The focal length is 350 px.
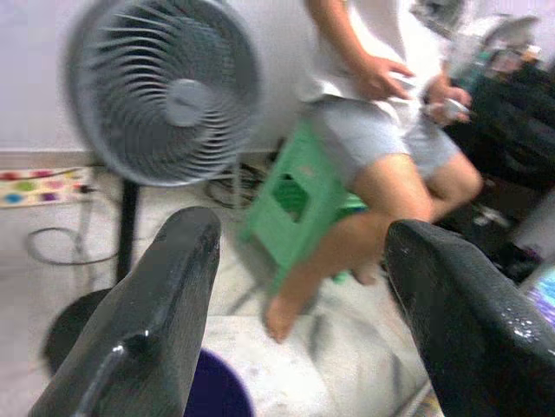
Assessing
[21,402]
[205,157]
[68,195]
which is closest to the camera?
[205,157]

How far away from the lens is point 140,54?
1.347 ft

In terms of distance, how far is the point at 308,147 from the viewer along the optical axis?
1045mm

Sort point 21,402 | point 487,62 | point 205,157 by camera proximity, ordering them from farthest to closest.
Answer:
point 487,62
point 21,402
point 205,157

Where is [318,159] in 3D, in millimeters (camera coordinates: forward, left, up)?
(1009, -101, 144)

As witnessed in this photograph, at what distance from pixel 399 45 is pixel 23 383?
114.0 centimetres

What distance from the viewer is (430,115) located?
3.482 feet

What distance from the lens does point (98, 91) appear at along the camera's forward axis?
40.4 centimetres

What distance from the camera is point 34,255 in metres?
0.949

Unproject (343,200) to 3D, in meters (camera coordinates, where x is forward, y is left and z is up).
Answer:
(0.970, -0.166, 0.027)

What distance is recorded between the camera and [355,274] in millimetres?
1377

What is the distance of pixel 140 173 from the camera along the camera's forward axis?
0.483 metres

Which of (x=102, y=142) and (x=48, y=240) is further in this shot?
(x=48, y=240)

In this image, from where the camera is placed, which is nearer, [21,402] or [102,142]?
[102,142]

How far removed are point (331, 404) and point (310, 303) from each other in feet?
1.087

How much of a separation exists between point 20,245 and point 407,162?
1031 mm

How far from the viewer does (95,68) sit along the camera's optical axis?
0.390 metres

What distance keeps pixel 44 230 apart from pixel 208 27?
34.74 inches

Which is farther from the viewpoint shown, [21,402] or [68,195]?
[68,195]

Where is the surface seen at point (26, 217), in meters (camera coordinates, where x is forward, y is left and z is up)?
(1.034, 0.758, -0.021)

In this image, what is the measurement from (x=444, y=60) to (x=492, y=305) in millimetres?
1129

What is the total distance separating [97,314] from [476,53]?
1694 mm

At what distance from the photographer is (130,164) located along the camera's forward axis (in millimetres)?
470
